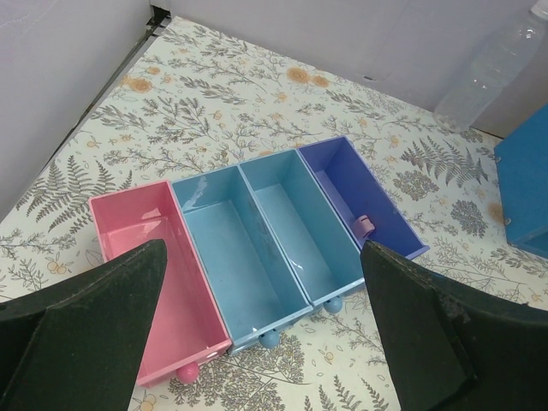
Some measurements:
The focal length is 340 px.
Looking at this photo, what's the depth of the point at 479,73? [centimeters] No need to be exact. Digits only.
51
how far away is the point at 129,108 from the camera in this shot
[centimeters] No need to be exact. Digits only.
46
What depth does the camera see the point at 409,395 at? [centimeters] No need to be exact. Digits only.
10
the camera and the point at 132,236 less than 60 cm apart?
Yep
